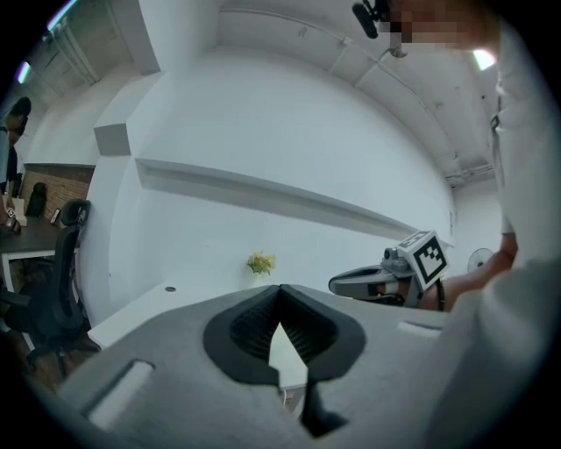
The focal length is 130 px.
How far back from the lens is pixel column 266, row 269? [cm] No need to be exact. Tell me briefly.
The range from the camera to pixel column 266, row 269 is 75 centimetres.
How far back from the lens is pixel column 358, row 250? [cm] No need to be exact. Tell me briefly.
The range from the camera to pixel column 358, row 250 is 104 centimetres.
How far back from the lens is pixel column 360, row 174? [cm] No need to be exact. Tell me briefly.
The range from the camera to pixel column 360, row 174 is 88 centimetres.
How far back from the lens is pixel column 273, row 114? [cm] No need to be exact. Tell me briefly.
The range from the camera to pixel column 273, row 114 is 75 centimetres.
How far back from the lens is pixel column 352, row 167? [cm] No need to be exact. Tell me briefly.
The range from the camera to pixel column 352, row 167 is 86 centimetres.
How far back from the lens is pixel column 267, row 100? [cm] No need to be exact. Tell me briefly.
The range from the camera to pixel column 267, row 100 is 75 centimetres.
